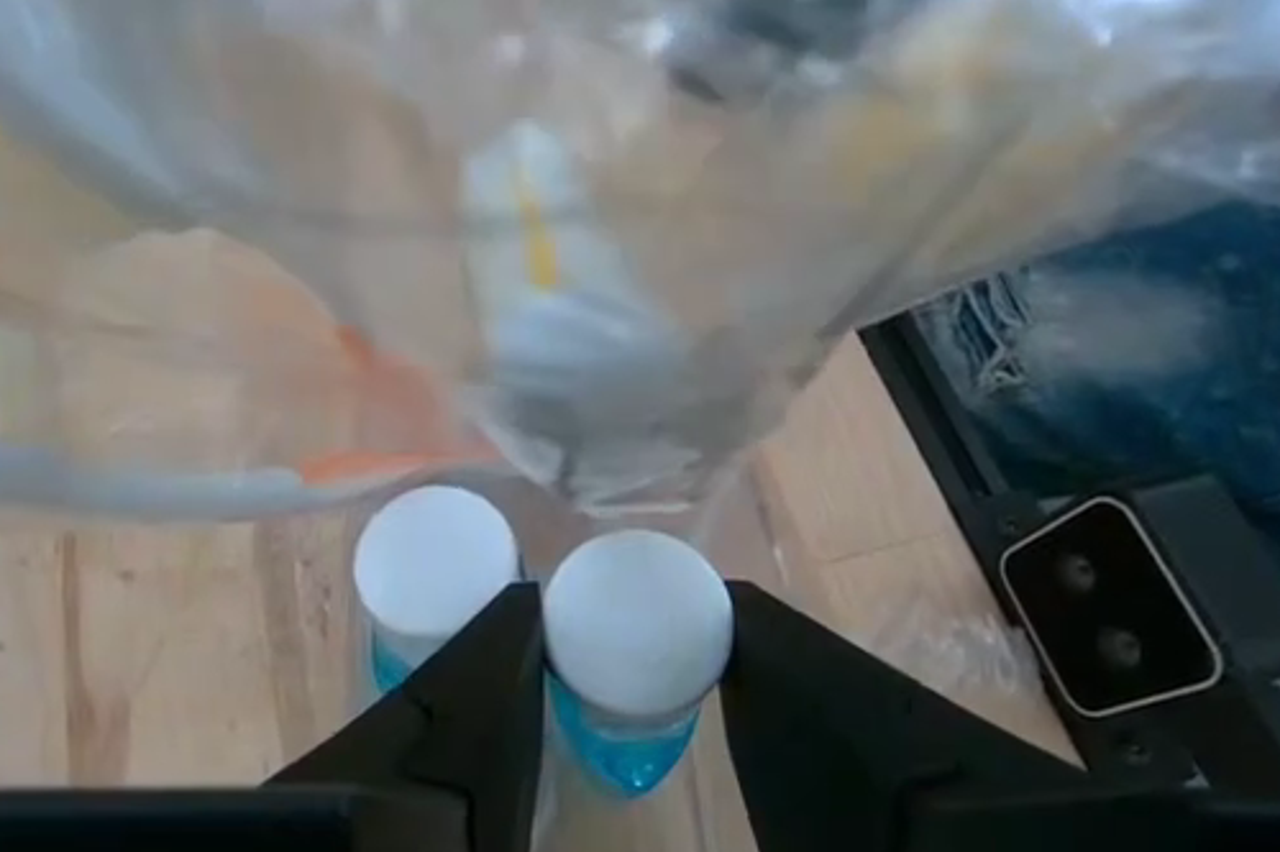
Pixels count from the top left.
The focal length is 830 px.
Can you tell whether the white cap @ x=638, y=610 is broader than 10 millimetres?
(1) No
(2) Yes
2
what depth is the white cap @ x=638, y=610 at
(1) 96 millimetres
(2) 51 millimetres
1
